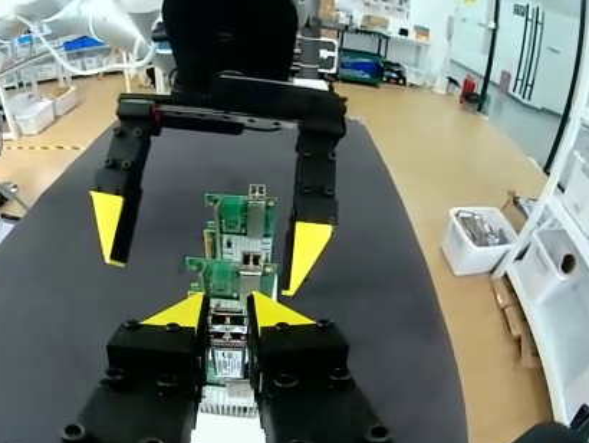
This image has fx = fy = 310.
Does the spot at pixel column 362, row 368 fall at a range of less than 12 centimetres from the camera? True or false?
false
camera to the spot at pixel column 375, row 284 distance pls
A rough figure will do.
The spot at pixel column 375, row 284 sits 39 centimetres from the camera.
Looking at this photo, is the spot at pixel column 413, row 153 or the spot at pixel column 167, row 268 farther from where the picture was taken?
As for the spot at pixel column 413, row 153 and the spot at pixel column 167, row 268, the farther away is the spot at pixel column 413, row 153.
